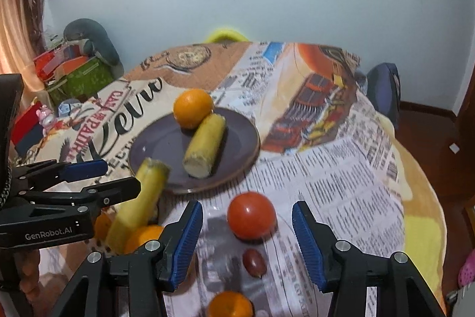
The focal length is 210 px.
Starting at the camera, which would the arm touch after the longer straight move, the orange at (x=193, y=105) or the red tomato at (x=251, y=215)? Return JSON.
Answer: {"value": "the orange"}
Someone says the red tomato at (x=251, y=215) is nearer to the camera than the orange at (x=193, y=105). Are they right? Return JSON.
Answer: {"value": "yes"}
